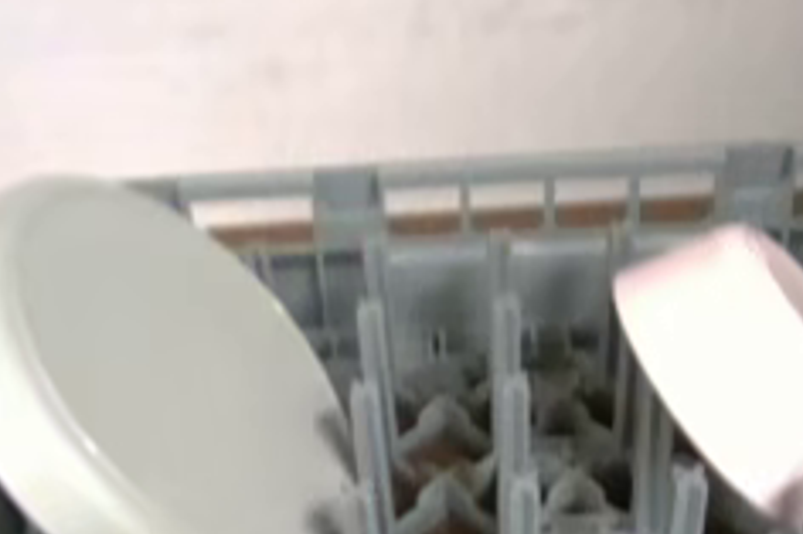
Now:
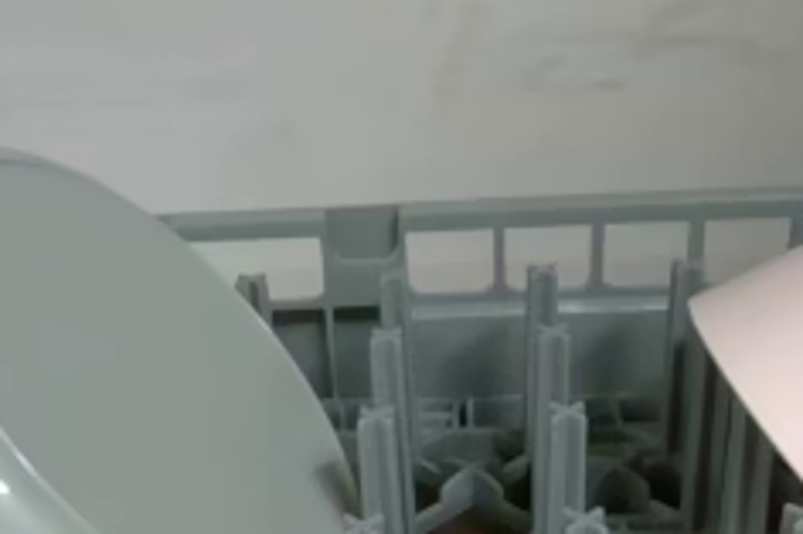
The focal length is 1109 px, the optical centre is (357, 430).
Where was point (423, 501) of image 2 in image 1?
[404, 427]
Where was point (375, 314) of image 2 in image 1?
[360, 269]
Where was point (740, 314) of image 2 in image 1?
[650, 298]
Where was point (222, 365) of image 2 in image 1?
[238, 341]
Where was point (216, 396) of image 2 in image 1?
[235, 371]
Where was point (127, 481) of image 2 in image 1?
[179, 462]
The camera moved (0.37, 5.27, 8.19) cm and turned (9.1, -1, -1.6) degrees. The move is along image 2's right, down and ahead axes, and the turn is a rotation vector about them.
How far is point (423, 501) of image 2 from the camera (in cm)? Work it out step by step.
Same point in image 1: (404, 427)
Lens distortion: small
Corrected for the turn = (404, 427) rotated by (-9.1, 1, 1.6) degrees = (422, 606)
Parallax in y = 606 - 501 = 105 px
Pixels from centre = 606 - 430 = 176 px
Depth = (focal length * move down - pixels from centre * move ahead) / parallax = (1109 * 5.27 - 176 * 8.19) / 105 = (5844.43 - 1441.44) / 105 = 4402.99 / 105 = 41.9 cm
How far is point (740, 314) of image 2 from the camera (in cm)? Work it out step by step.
Same point in image 1: (650, 298)
Lens distortion: small
Corrected for the turn = (650, 298) rotated by (-9.1, 1, 1.6) degrees = (670, 483)
Parallax in y = 483 - 314 = 169 px
Pixels from centre = 483 - 430 = 53 px
Depth = (focal length * move down - pixels from centre * move ahead) / parallax = (1109 * 5.27 - 53 * 8.19) / 169 = (5844.43 - 434.07) / 169 = 5410.36 / 169 = 32.0 cm
